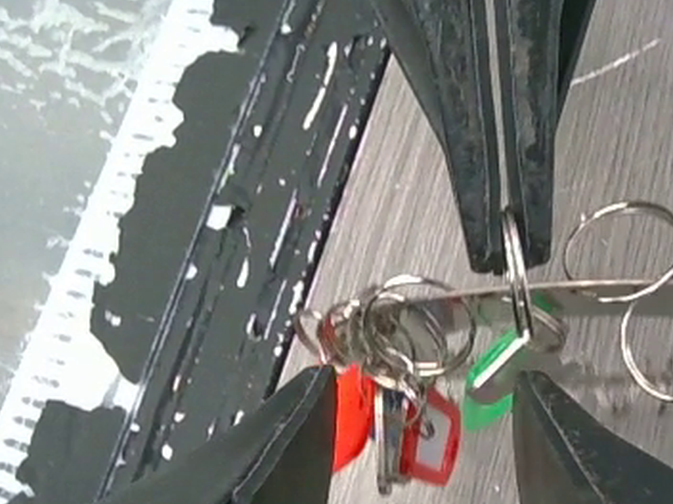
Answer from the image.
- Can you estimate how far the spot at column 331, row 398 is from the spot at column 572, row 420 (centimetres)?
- I get 4.8cm.
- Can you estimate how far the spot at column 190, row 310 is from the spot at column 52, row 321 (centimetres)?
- I get 7.2cm.
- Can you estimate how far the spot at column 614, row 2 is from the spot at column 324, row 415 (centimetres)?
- I get 30.4cm.
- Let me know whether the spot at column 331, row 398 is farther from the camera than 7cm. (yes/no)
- yes
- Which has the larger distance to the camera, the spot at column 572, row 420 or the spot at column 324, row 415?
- The spot at column 324, row 415 is the more distant one.
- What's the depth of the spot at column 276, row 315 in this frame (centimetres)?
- Roughly 35.4cm from the viewpoint.
